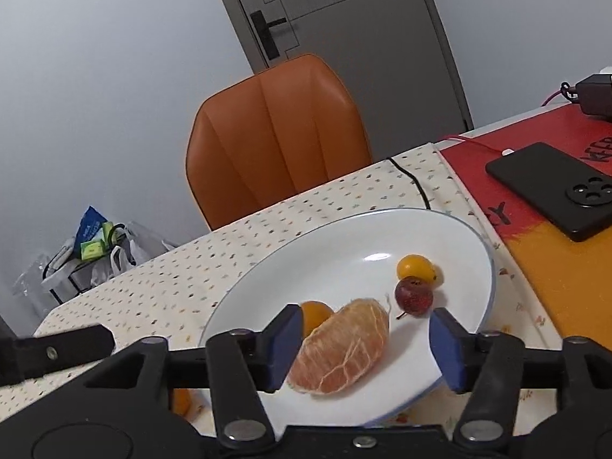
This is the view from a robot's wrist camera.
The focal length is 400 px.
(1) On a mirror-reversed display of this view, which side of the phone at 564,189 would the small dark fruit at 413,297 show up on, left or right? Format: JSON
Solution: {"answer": "right"}
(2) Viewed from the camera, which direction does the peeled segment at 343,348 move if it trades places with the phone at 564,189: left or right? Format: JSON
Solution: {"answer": "right"}
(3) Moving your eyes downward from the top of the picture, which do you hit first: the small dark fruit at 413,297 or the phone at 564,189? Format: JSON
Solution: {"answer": "the phone"}
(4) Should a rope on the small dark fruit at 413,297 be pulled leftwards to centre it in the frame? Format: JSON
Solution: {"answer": "yes"}
